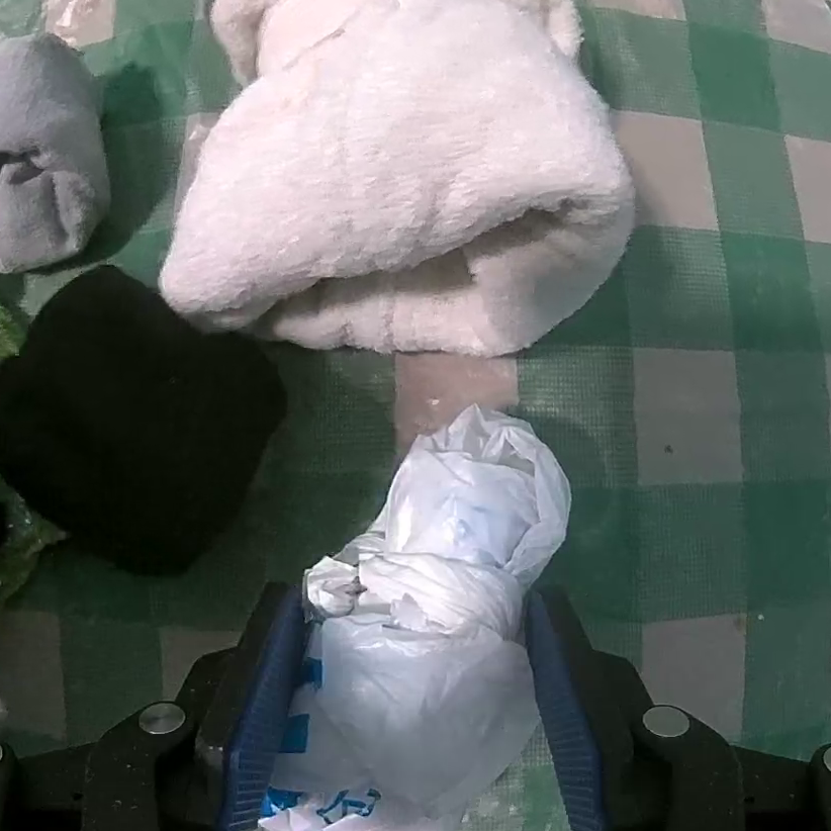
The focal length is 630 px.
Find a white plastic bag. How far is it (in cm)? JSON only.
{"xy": [414, 711], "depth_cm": 9.6}
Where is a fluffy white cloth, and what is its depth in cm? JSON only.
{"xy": [414, 177], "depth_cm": 8.3}
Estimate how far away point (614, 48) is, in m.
0.146
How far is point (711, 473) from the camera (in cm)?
14.5
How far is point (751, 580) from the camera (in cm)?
14.0
